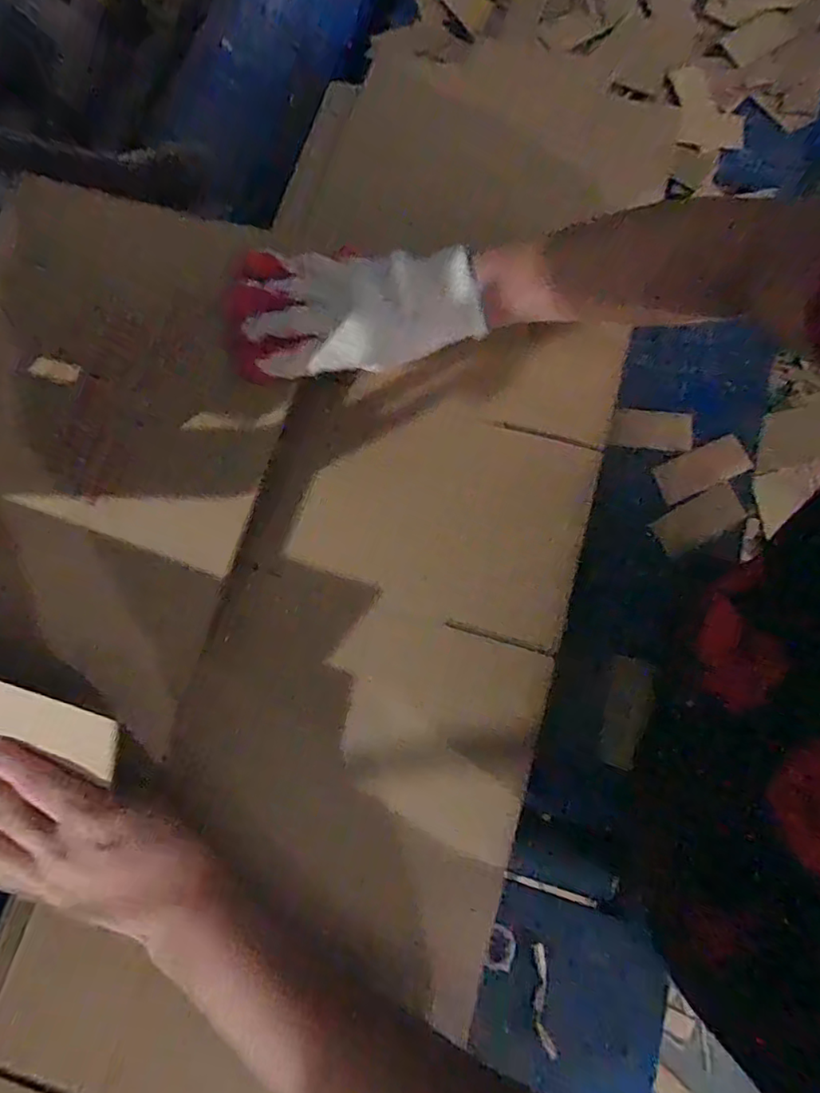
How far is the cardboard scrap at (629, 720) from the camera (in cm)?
44.7
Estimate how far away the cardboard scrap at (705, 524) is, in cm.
47.4
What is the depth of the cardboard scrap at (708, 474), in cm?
48.7
